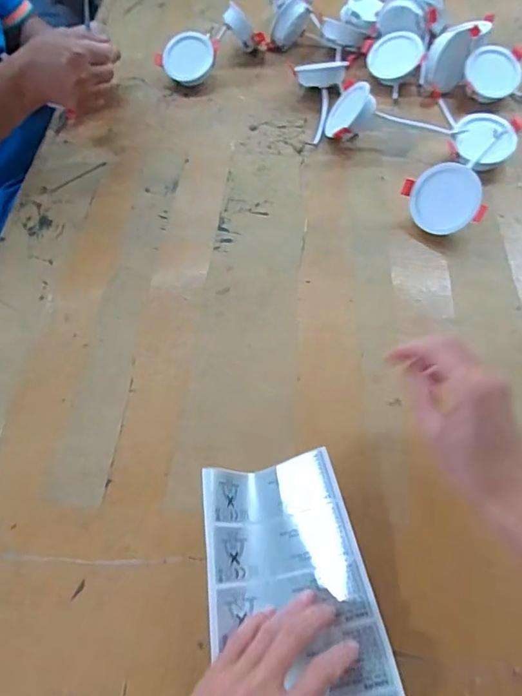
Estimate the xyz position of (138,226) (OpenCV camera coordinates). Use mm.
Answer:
(-145, -144, 593)

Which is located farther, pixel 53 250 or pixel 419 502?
pixel 53 250

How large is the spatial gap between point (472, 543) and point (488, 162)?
16.92 inches

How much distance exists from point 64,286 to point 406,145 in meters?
0.45

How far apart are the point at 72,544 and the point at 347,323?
12.66 inches

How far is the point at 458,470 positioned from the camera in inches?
13.32

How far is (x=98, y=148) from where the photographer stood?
675 mm

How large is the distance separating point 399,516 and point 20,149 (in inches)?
30.47

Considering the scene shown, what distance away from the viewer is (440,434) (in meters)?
0.35

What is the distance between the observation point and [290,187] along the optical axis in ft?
2.02

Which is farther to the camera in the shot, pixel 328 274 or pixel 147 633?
pixel 328 274

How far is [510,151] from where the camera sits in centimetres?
59.0

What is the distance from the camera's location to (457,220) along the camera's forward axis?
53.6 centimetres

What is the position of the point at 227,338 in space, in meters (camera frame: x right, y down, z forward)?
(-0.033, -0.009, 0.505)

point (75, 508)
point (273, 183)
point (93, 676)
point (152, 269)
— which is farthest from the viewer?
point (273, 183)

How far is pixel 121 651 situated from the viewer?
369mm

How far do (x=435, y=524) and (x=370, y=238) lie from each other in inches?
12.10

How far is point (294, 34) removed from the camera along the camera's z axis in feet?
2.48

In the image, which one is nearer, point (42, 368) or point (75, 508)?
point (75, 508)

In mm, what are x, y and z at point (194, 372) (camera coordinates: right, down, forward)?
(-65, 24, 488)

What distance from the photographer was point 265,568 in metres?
0.39

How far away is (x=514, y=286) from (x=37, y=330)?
19.52 inches

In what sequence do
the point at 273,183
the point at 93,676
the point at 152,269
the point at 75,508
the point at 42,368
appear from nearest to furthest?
the point at 93,676
the point at 75,508
the point at 42,368
the point at 152,269
the point at 273,183
